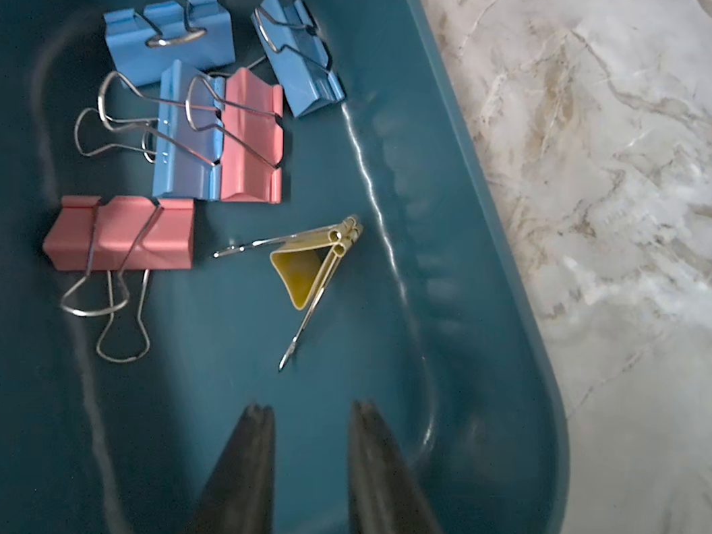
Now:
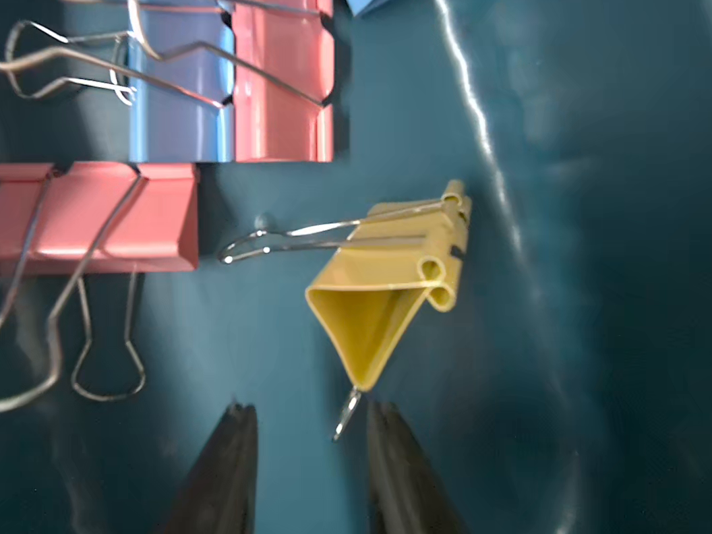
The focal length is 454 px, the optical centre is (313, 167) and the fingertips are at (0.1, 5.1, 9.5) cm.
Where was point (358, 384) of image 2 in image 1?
[300, 307]
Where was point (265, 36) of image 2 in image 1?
[245, 125]
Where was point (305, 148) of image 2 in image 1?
[264, 193]
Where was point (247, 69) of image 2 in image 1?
[235, 142]
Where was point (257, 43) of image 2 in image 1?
[240, 128]
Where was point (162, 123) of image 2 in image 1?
[179, 172]
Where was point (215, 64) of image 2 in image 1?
[214, 139]
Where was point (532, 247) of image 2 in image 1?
[399, 260]
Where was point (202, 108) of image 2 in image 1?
[203, 166]
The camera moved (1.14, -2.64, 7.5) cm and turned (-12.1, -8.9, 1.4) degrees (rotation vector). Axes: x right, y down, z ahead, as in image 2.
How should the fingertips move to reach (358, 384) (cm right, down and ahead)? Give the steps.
In image 1: (300, 307)
Lens distortion: small
Without the rotation = (300, 307) rotated by (12.1, 8.9, -1.4) degrees = (372, 207)
Parallax in y = 207 - 384 = -177 px
Pixels from centre = 207 - 167 = 40 px
Depth = (focal length * move down - pixels from centre * move ahead) / parallax = (454 * (-2.64) - 40 * 7.5) / (-177) = (-1198.56 - 300) / (-177) = -1498.56 / (-177) = 8.5 cm
Right of the camera ≈ 0.9 cm
Down from the camera ≈ 3.8 cm
From the fingertips = (right, down, depth) - fingertips = (0.9, 3.8, 8.5) - (0.1, 5.1, 9.5) = (0.8, -1.3, -1.0) cm
Between the fingers? maybe
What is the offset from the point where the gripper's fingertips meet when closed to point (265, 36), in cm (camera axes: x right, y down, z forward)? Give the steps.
In image 1: (245, 125)
Lens distortion: small
Without the rotation = (245, 125) rotated by (12.1, 8.9, -1.4) degrees = (313, 27)
Parallax in x = 313 - 265 = 48 px
Pixels from centre = 313 - 313 = 0 px
Depth = (focal length * move right - pixels from centre * move ahead) / parallax = (454 * 1.14 - 0 * 7.5) / 48 = (517.56 - 0) / 48 = 517.56 / 48 = 10.8 cm
Right of the camera ≈ -1.1 cm
Down from the camera ≈ -2.9 cm
From the fingertips = (right, down, depth) - fingertips = (-1.1, -2.9, 10.8) - (0.1, 5.1, 9.5) = (-1.2, -8.0, 1.3) cm
Between the fingers? no
